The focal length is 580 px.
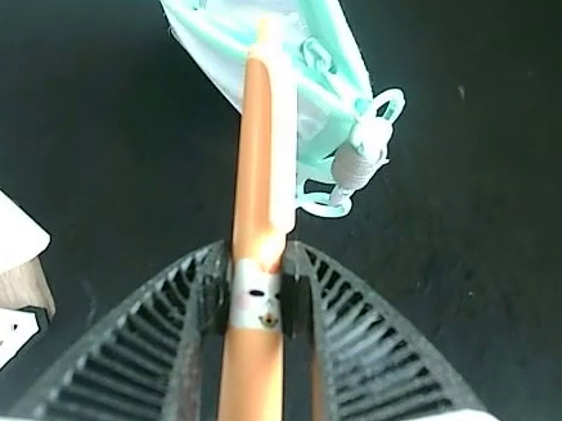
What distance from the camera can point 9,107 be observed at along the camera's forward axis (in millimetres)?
355

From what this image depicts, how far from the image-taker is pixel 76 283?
339 millimetres

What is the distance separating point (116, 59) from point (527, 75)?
0.980 feet

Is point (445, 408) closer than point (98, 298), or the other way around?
point (445, 408)

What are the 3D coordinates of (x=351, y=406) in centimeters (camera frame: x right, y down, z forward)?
(1.1, 2.9, 8.8)

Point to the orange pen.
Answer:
[259, 162]

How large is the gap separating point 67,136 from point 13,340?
4.81 inches

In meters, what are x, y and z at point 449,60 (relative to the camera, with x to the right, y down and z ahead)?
(0.124, -0.111, 0.420)

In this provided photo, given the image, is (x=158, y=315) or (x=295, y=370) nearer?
(x=158, y=315)

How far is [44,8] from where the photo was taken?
0.374 m

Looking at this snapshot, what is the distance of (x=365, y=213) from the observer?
380mm

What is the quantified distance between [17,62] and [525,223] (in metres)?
0.351

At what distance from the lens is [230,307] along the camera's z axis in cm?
13.6

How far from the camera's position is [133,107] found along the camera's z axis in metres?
0.369

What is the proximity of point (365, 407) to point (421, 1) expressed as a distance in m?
0.399

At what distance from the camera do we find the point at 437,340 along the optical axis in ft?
1.214

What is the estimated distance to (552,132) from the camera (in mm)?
421
